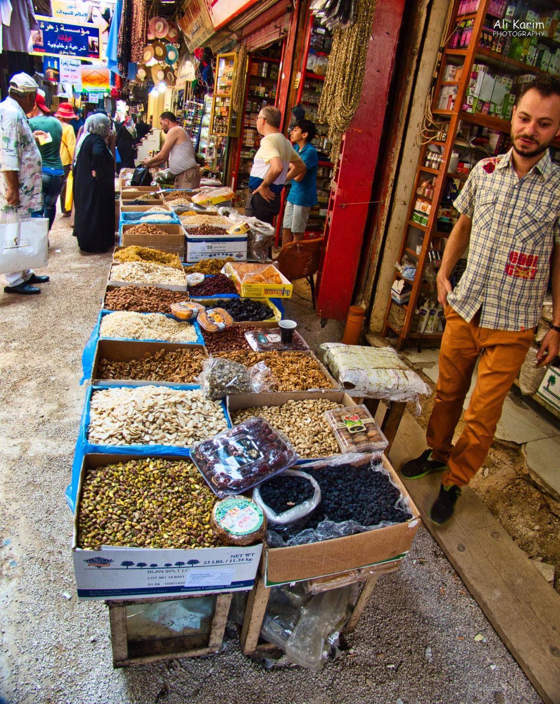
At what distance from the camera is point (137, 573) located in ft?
4.85

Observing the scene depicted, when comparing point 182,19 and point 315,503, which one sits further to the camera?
point 182,19

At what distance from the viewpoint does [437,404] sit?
8.93 feet

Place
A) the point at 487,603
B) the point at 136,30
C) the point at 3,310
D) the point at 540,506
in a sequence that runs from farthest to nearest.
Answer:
the point at 136,30, the point at 3,310, the point at 540,506, the point at 487,603

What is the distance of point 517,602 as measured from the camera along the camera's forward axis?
219cm

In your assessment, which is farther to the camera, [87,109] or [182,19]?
[87,109]

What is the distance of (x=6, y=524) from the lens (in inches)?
89.0

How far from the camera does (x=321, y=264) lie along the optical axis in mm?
4852

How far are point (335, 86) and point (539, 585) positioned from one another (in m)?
3.99

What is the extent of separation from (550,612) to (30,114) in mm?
6848

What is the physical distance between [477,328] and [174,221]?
333 cm

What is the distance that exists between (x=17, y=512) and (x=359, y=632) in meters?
1.75

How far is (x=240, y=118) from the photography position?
8211 millimetres

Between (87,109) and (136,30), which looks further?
(87,109)

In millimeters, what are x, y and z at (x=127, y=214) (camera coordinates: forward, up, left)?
(5062, 1518, 1685)

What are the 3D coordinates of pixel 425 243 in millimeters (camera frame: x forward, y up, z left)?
(3967, 936, -1257)

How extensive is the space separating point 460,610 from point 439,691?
0.42m

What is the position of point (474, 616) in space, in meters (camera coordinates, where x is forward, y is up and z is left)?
(2.11, -1.21, -0.89)

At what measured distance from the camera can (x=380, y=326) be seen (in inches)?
187

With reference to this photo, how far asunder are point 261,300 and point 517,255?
1.95 meters

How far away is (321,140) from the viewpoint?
7.29m

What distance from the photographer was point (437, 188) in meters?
3.85

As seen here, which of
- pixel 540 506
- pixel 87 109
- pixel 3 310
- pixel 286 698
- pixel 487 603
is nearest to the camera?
pixel 286 698
